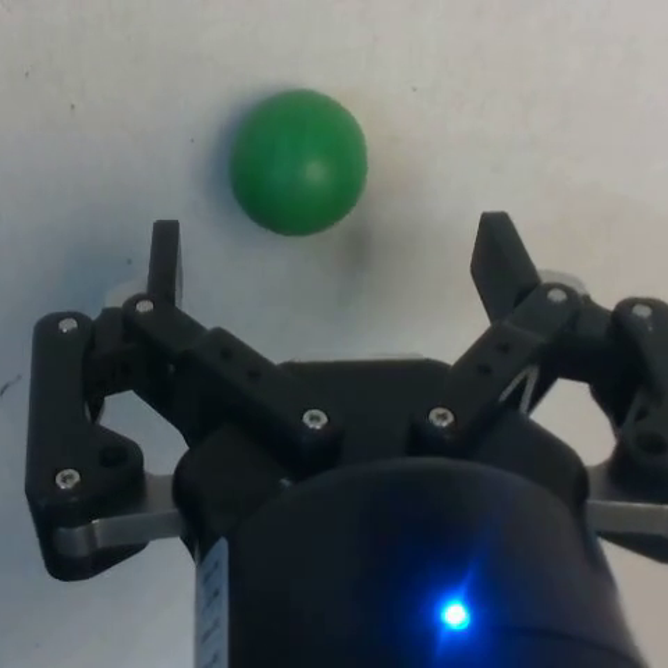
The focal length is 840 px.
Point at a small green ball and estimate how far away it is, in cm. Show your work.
Position in the image: (298, 166)
Endpoints: (298, 91), (298, 234)
Size in pixels = 234 - 91 = 143 px
Physical size ≈ 4.2 cm
Depth = focal length * physical size / size in pixels = 840 * 4.2 / 143 = 24.7 cm
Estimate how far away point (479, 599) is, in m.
0.102
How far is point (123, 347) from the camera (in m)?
0.174
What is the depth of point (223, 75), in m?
0.270
